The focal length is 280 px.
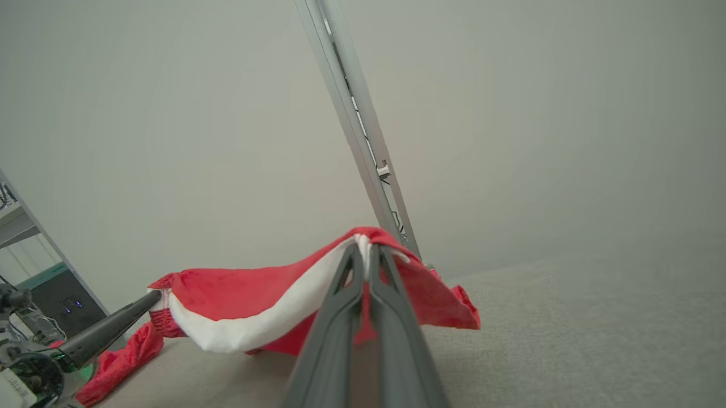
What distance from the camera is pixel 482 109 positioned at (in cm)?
50.9

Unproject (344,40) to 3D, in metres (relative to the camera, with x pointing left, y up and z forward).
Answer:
(0.028, 0.295, 0.507)

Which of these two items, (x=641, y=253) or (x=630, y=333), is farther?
(x=641, y=253)

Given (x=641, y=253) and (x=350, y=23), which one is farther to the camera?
(x=350, y=23)

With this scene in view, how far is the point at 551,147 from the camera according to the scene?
50.8 cm

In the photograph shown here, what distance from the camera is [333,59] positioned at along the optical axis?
0.52 metres

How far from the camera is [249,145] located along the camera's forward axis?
60.4 centimetres

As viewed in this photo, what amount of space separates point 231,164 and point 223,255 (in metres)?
0.25

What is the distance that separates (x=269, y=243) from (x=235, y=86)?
0.36 meters

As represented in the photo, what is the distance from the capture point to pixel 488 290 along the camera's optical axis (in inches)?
12.99

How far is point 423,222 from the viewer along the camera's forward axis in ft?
2.02

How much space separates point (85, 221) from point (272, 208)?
563 millimetres

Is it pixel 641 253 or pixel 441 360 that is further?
pixel 641 253

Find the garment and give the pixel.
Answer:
[243, 300]

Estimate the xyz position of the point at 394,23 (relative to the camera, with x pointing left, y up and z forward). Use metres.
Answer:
(-0.060, 0.312, 0.483)

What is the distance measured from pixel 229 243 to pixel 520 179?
67.7 cm

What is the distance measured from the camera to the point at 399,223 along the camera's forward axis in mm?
627

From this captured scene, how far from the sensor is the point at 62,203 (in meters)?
0.74
